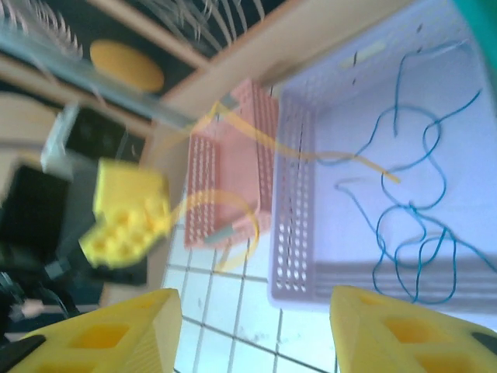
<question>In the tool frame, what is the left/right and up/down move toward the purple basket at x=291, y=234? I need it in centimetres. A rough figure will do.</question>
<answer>6 to the right, 17 down</answer>
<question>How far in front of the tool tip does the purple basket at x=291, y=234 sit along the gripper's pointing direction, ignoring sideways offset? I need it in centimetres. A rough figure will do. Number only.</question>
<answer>28</answer>
